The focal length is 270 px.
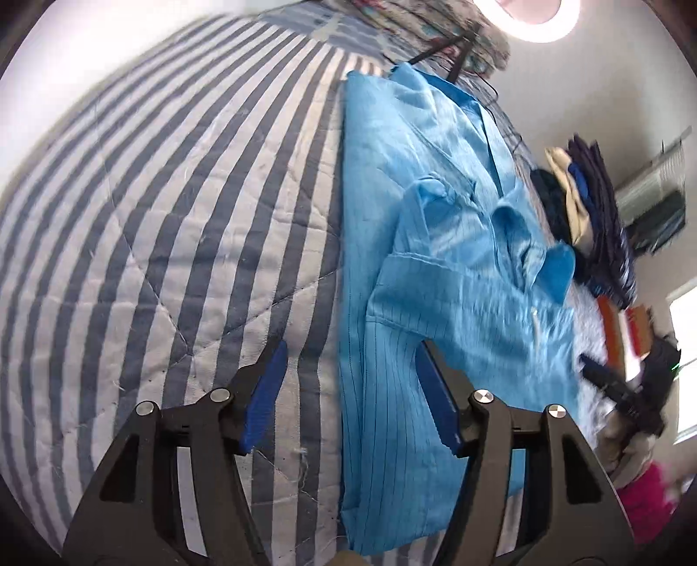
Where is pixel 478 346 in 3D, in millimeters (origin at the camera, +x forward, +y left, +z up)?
(152, -82, -46)

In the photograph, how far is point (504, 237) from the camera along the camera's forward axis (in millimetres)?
243

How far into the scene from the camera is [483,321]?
0.516 ft

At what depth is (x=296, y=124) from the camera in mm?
187

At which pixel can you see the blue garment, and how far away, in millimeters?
(436,270), 145 millimeters

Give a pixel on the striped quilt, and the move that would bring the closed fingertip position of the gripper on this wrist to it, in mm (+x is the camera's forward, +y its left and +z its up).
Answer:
[174, 218], offset (-15, 92, 65)

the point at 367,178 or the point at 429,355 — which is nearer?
the point at 429,355

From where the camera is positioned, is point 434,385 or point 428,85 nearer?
point 434,385

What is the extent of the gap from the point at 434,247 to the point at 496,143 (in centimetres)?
32.1

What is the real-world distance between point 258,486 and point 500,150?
48.3 cm

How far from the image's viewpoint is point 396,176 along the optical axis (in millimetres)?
188

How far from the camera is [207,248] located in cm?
12.0

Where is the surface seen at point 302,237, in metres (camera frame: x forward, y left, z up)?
(0.149, 0.027, 0.021)

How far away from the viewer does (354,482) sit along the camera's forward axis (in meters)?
0.102

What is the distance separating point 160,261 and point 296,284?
0.072m

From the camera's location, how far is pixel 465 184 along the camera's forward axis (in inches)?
9.50

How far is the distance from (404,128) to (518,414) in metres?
0.254

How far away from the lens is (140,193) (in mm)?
109

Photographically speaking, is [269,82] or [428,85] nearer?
[269,82]
